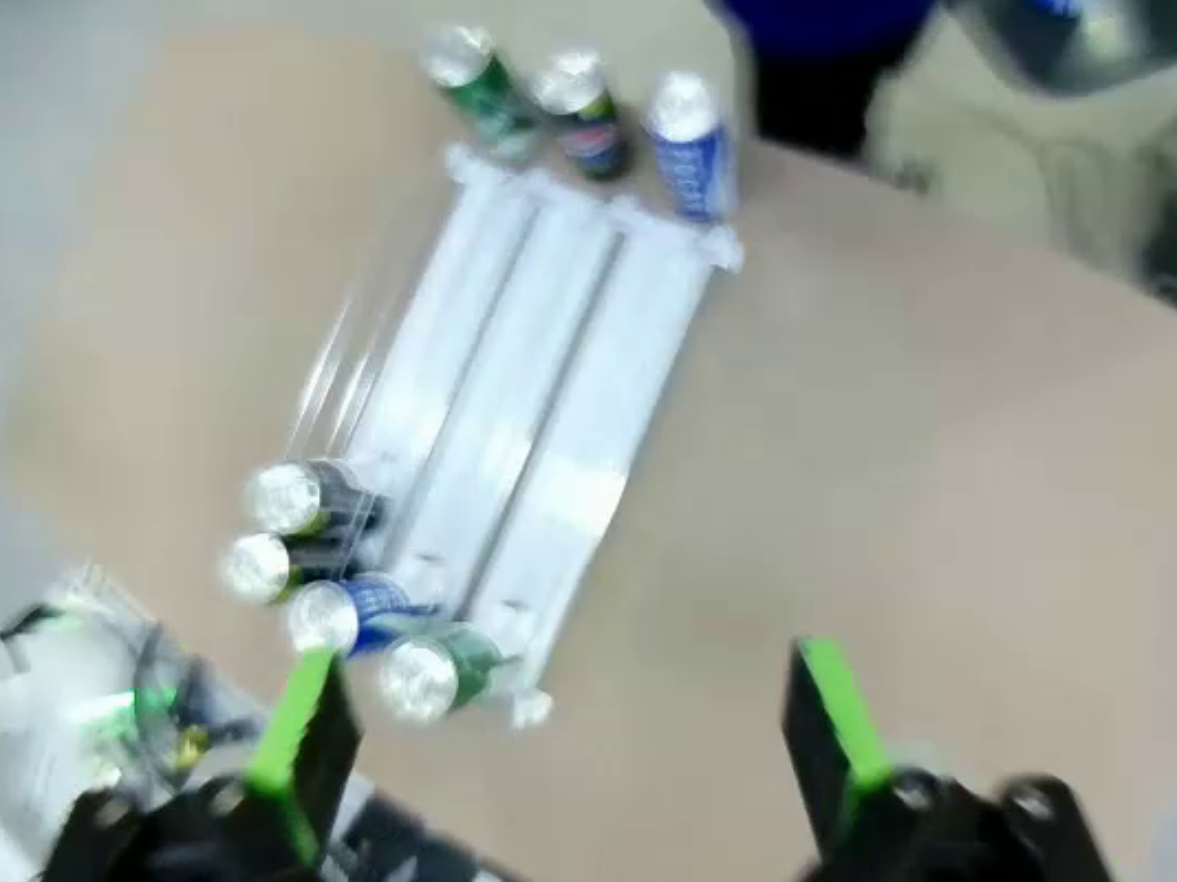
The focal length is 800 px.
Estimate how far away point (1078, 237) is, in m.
1.333
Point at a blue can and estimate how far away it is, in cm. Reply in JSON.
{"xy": [686, 128], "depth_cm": 46.9}
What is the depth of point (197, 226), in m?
0.723
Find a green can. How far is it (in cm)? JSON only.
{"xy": [461, 58], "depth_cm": 51.6}
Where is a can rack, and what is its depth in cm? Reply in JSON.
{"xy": [494, 420], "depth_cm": 60.1}
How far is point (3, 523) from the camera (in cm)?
192.3
